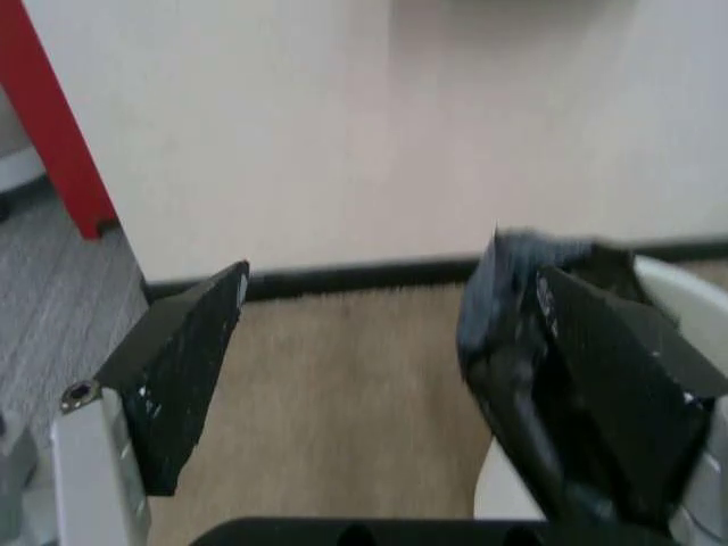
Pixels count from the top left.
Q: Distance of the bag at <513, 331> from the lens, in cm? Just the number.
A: 33.6
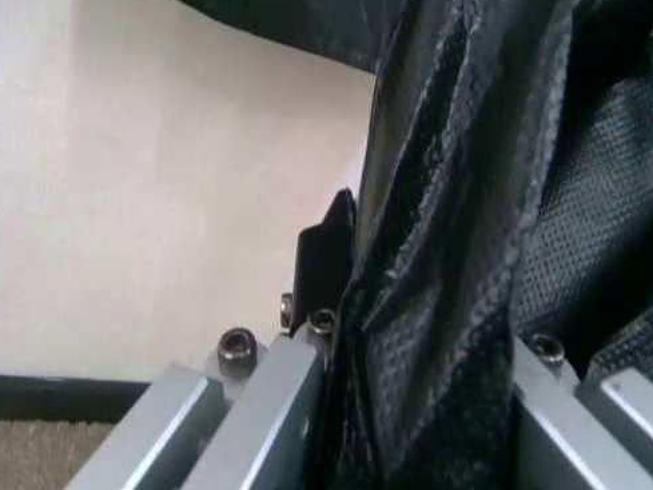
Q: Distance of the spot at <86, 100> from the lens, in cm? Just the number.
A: 30.6
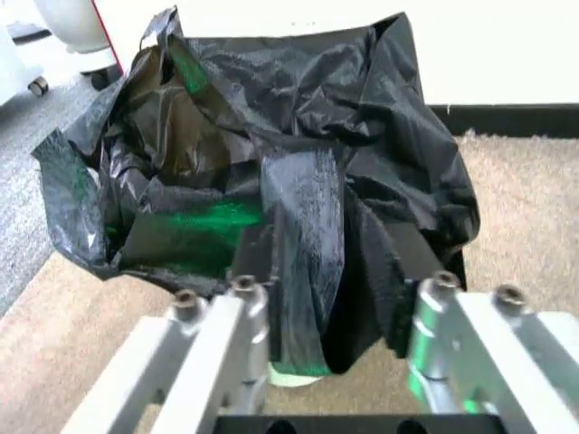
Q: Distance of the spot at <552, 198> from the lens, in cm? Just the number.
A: 47.8
